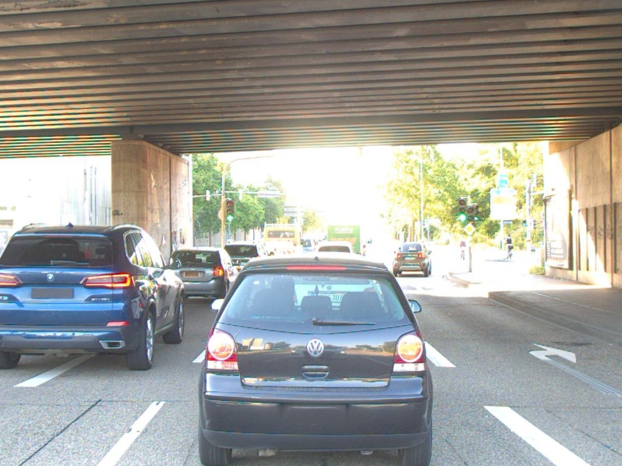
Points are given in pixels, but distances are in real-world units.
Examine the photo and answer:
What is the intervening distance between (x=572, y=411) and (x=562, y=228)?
25294 millimetres

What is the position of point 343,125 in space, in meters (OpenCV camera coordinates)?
(1.07, -3.37, 28.75)

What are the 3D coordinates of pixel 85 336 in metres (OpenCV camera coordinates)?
(-2.49, 1.09, 9.67)

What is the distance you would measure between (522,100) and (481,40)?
8.20 m

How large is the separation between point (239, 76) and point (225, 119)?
23.9 ft

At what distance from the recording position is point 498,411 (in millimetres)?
8280

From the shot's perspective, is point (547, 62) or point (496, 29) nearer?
point (496, 29)

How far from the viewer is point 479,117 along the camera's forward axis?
28.2 m

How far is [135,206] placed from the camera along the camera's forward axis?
29.5 metres

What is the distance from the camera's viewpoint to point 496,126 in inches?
1177

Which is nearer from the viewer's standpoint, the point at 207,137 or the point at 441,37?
the point at 441,37

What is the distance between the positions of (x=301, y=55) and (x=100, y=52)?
3.98m

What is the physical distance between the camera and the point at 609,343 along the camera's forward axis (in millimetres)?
14316

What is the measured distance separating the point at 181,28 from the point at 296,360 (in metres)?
10.6

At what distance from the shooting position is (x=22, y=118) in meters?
25.9

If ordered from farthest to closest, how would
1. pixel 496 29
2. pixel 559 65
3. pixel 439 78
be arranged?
pixel 439 78 > pixel 559 65 > pixel 496 29

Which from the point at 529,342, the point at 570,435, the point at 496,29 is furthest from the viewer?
the point at 496,29

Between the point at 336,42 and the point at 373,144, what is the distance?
62.1 ft

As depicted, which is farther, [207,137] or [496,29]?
[207,137]

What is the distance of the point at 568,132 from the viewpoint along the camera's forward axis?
3235cm

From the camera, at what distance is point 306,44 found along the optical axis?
55.1 feet

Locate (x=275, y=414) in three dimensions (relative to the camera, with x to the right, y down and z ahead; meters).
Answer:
(-0.22, 1.08, 5.46)

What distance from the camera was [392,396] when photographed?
217 inches
